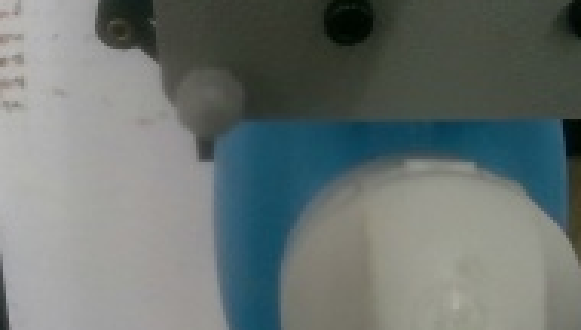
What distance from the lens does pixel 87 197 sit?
0.337 m

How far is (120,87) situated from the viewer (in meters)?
0.328

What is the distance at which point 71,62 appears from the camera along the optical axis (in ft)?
1.065

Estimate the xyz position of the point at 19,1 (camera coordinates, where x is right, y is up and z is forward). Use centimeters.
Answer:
(-13.3, 8.0, 31.8)

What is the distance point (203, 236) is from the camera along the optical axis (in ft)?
1.128

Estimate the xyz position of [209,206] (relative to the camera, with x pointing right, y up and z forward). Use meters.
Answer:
(-0.043, -0.022, 0.341)

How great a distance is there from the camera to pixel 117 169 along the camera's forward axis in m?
0.335

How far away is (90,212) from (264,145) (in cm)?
28.3

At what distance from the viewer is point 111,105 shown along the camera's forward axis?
32.9 cm

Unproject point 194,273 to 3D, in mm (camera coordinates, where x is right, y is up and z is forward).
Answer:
(-52, -58, 347)

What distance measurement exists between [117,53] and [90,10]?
0.024 metres

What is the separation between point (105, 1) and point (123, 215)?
0.230m

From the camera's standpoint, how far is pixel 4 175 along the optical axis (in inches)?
13.09

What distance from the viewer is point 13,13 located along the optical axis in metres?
0.319

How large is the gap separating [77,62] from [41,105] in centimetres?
2.9

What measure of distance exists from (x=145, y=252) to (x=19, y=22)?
13.1 cm

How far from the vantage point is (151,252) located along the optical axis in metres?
0.343
